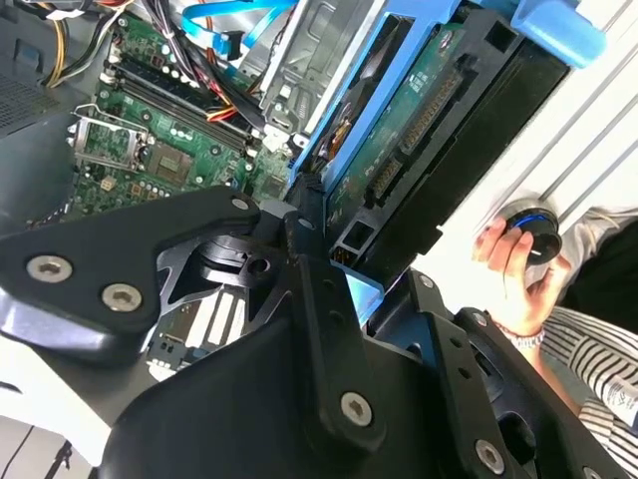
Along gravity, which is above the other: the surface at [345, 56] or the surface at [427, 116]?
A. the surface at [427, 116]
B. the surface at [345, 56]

A. the surface at [427, 116]

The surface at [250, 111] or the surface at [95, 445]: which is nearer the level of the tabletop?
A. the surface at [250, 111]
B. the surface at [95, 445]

A. the surface at [250, 111]

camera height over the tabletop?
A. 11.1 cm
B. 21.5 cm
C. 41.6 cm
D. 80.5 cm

C. 41.6 cm

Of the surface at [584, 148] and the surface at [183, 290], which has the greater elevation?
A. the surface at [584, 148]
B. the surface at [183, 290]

B. the surface at [183, 290]

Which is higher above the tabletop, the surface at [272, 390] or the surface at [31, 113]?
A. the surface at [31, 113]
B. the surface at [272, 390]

B. the surface at [272, 390]

